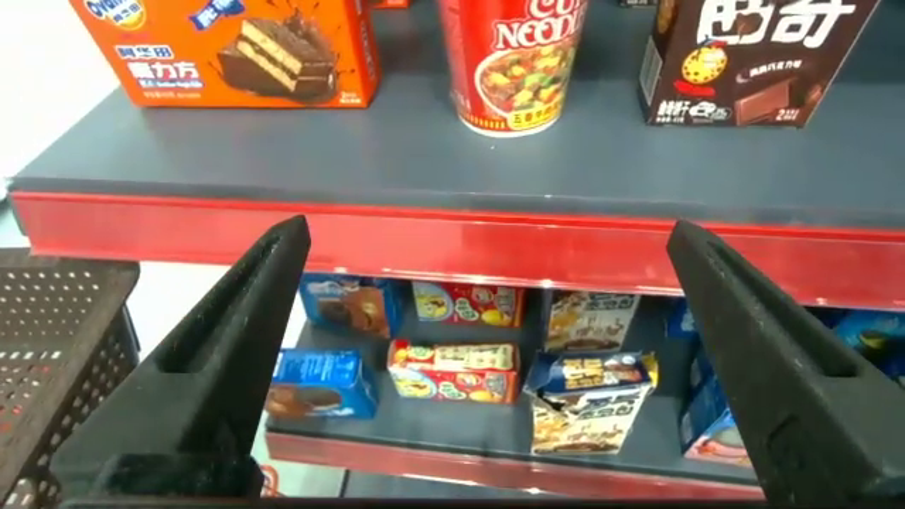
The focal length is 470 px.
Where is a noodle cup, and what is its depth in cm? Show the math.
Pixel: (511, 64)
Edges: (450, 68), (571, 68)
Apparent size = 571 - 450 = 121 px
Real size: about 6.6 cm
Depth = focal length * real size / apparent size = 470 * 6.6 / 121 = 25.6 cm
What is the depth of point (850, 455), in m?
0.065
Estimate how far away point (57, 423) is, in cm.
24.6
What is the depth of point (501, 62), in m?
0.234
